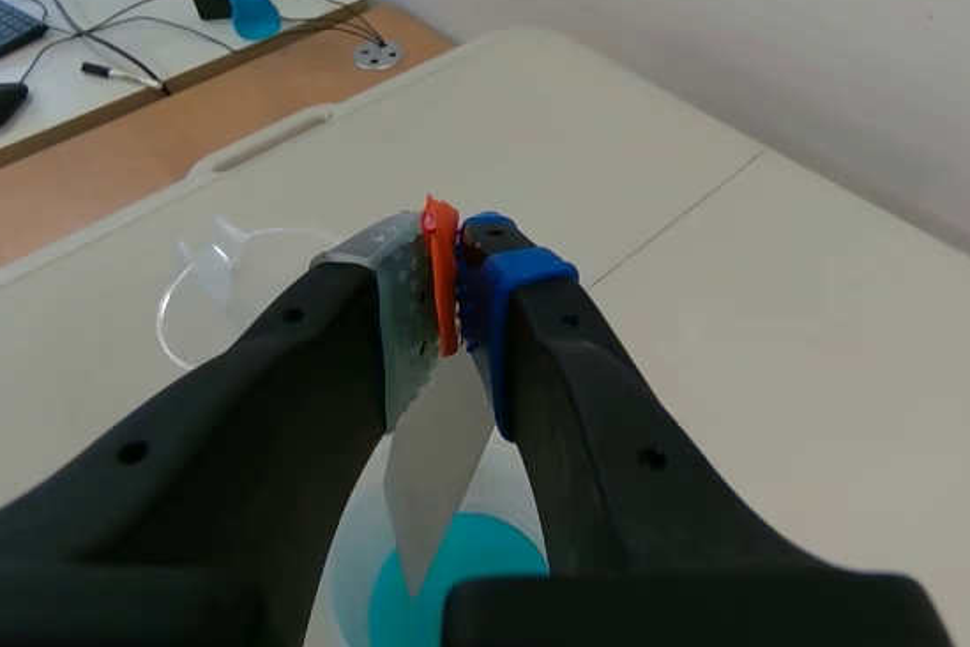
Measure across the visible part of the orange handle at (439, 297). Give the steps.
True size ≈ 2.8 cm
Endpoints: (438, 200), (440, 354)
Size in pixels = √((440 − 438)² + (354 − 200)²) = 154 px
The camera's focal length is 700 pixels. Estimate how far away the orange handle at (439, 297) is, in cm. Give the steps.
Depth = focal length × true size / size in pixels = 700 × 2.8 / 154 = 12.7 cm
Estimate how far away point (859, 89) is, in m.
0.599
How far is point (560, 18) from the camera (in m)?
0.834
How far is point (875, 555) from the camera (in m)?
0.323
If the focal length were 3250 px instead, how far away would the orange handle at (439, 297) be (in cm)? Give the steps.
Depth = focal length × true size / size in pixels = 3250 × 2.8 / 154 = 59.1 cm
